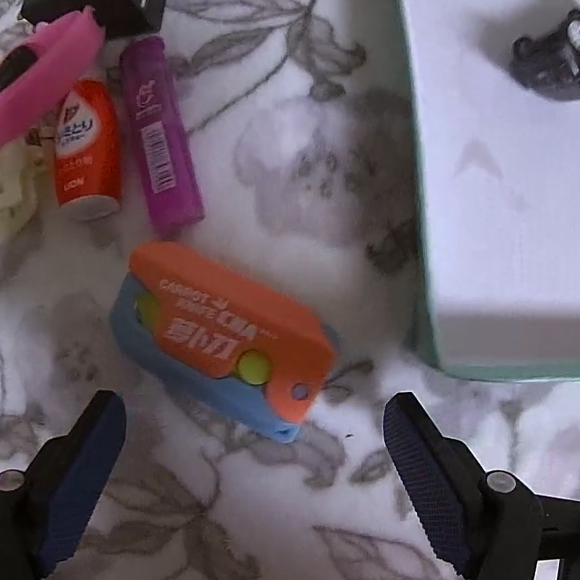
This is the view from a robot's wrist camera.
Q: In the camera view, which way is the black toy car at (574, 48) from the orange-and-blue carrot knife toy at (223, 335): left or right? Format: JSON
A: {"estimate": "right"}
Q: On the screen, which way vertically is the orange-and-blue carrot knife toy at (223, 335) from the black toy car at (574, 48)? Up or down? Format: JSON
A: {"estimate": "down"}
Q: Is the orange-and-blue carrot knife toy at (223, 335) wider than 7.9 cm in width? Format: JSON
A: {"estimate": false}
